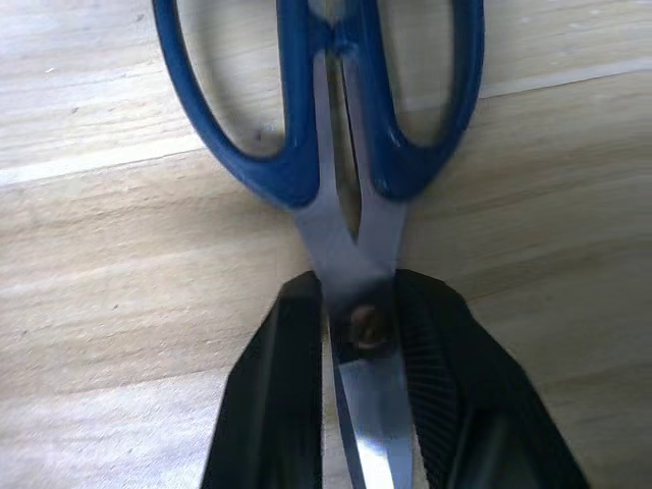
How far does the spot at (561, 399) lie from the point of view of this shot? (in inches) 4.2 inches
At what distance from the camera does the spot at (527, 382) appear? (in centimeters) 6.5 centimeters
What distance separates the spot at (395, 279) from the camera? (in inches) 3.7 inches
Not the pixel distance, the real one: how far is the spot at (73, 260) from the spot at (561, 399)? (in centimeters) 13.5 centimeters
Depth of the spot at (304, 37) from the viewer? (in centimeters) 9.4 centimeters
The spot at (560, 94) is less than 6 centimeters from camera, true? no
